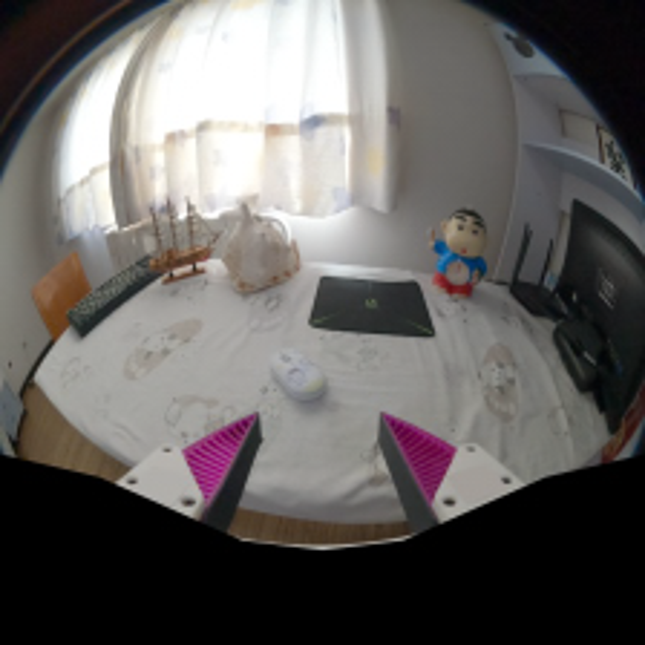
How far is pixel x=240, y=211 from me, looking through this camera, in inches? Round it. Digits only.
21
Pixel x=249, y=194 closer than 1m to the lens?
Yes
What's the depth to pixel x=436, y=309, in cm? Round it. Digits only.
53
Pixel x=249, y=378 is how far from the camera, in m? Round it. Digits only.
0.37
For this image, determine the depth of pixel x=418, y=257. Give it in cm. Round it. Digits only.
89
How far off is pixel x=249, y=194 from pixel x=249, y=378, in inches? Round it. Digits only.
28
